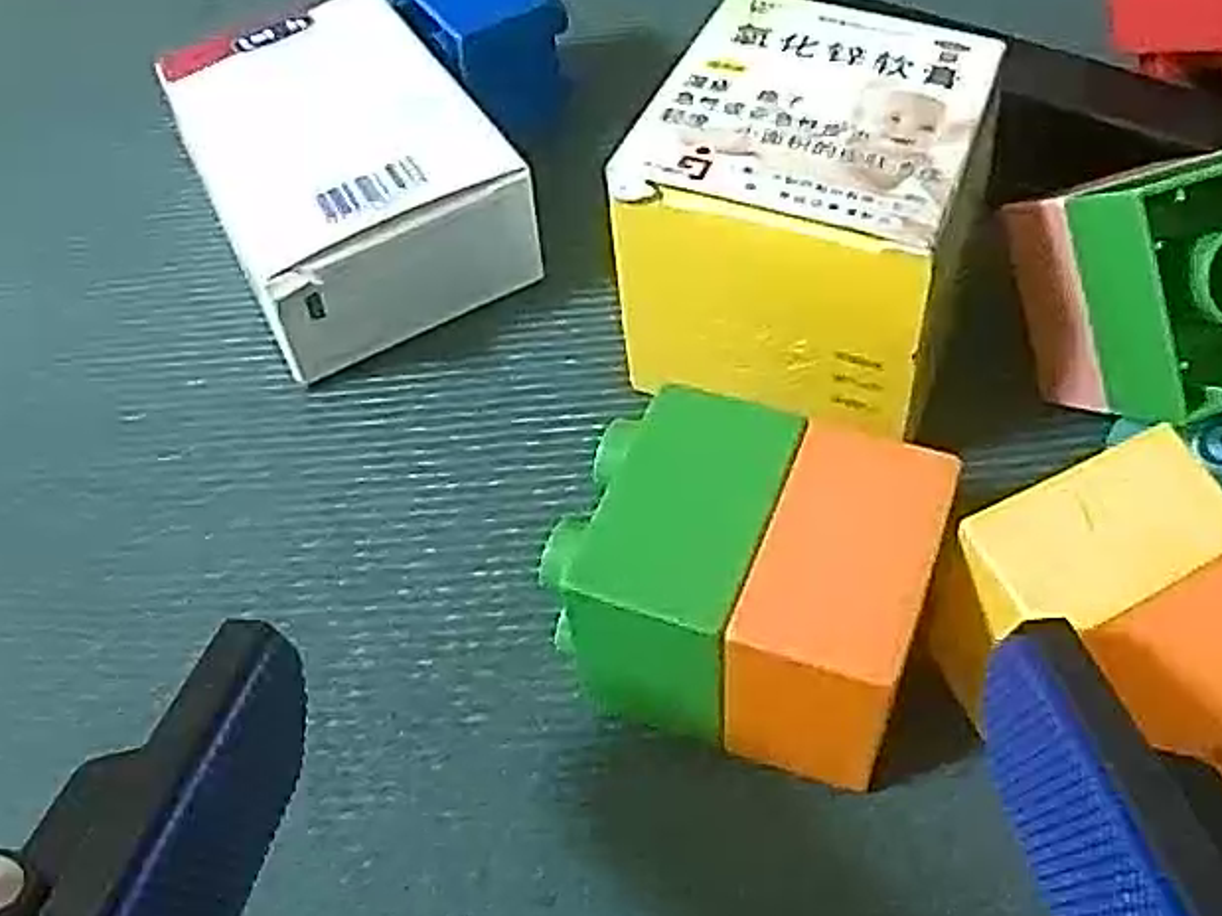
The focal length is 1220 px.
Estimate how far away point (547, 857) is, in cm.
13.8
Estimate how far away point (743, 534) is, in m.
0.134
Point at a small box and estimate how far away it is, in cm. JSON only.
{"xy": [376, 214], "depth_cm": 18.3}
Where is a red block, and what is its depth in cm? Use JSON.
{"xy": [1199, 8], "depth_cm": 18.5}
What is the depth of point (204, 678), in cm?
10.1
